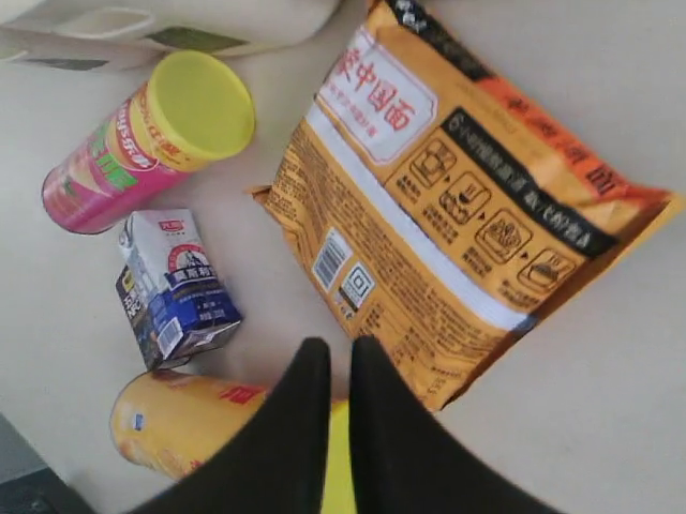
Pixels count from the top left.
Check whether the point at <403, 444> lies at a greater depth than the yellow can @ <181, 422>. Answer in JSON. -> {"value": false}
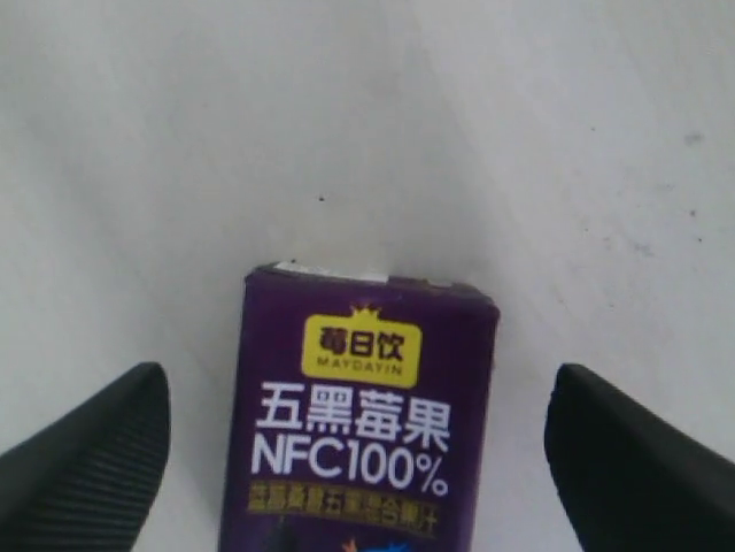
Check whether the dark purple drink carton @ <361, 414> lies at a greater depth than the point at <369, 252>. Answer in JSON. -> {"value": false}
